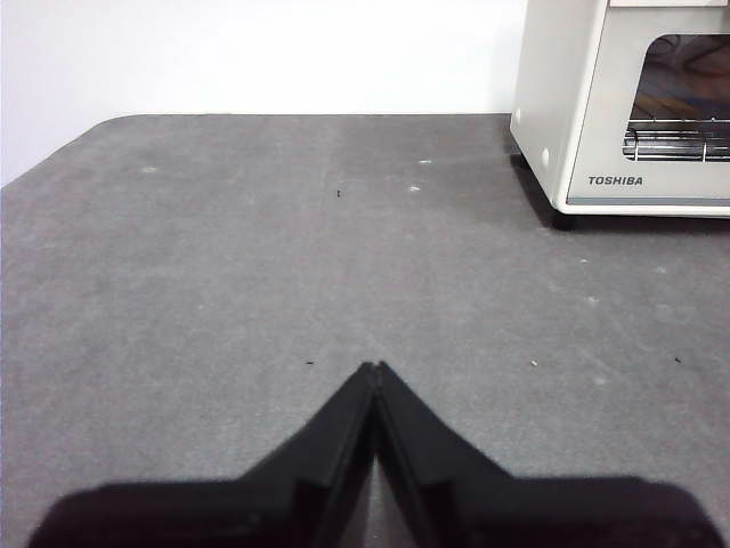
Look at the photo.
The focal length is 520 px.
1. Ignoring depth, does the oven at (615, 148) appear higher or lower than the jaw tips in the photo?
Higher.
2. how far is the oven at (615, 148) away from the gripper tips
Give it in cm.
34.0 cm.
